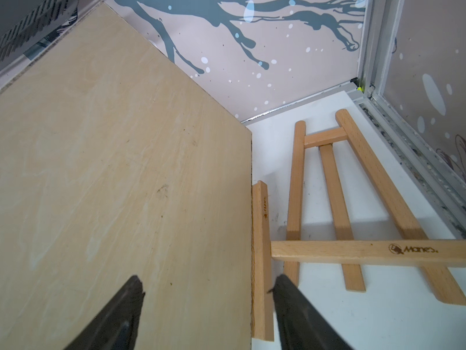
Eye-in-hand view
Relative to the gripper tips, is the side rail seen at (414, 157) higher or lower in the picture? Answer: Higher
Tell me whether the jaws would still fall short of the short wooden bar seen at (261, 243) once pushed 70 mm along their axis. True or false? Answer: True
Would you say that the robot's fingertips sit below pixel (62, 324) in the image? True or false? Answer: False
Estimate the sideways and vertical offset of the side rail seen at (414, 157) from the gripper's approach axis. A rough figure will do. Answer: Right: 33 cm, down: 3 cm
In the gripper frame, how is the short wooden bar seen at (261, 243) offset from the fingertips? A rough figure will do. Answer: Right: 7 cm, down: 11 cm, forward: 14 cm
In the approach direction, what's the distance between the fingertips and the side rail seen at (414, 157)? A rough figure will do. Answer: About 23 cm
